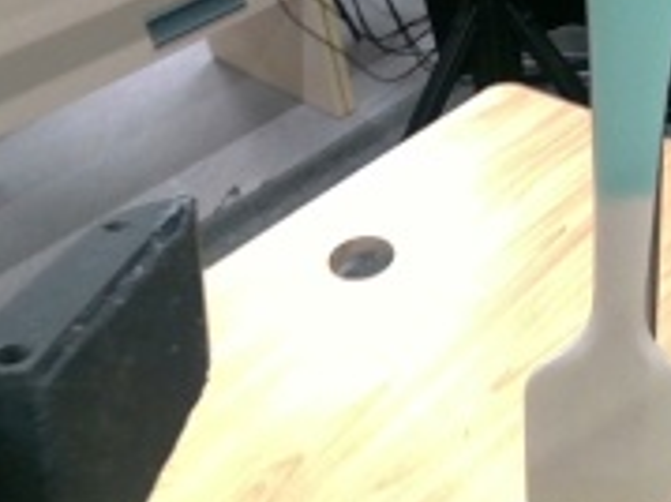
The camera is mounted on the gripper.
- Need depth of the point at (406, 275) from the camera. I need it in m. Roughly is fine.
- 0.58 metres.
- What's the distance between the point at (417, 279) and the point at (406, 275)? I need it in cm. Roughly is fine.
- My estimate is 1 centimetre.
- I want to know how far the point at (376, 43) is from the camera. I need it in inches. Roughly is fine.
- It's about 85 inches away.
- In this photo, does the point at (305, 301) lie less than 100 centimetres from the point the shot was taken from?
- yes
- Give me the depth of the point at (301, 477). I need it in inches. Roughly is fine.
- It's about 19 inches away.
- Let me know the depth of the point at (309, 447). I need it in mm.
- That's 485 millimetres.
